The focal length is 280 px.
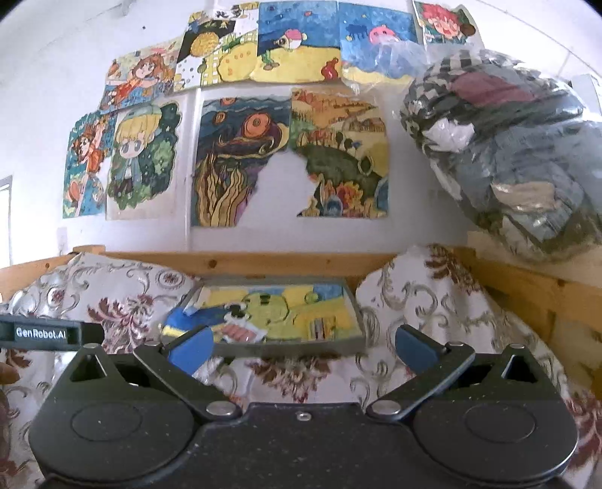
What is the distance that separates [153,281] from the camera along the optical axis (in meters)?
0.556

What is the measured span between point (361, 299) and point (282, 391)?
254 mm

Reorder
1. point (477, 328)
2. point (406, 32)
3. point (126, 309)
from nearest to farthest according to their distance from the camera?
point (477, 328) < point (126, 309) < point (406, 32)

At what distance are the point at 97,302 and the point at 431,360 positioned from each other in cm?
58.6

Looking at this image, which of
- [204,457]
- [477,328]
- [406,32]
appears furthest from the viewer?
[406,32]

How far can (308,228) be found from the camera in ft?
2.386

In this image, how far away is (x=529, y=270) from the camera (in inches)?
16.15

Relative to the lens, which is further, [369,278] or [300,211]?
[300,211]

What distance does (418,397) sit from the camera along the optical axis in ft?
0.190

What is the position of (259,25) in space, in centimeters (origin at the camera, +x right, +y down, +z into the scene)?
(-14.0, -72.5, 64.0)

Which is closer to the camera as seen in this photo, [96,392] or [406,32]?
[96,392]

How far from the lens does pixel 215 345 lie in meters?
0.428

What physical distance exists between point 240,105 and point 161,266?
481 mm

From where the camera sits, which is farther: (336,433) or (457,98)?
(457,98)

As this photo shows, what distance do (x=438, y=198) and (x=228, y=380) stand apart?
684mm

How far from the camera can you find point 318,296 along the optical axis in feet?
2.113

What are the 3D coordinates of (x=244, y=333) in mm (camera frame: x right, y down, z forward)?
(-106, 132, 483)

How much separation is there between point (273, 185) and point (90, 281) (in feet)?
1.667

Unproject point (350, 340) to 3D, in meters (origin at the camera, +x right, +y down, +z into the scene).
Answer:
(0.073, 0.130, 0.435)

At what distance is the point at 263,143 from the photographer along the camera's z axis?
0.700m

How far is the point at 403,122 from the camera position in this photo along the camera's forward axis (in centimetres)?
54.0

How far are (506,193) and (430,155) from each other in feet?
0.729

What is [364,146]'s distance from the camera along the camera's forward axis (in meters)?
0.698
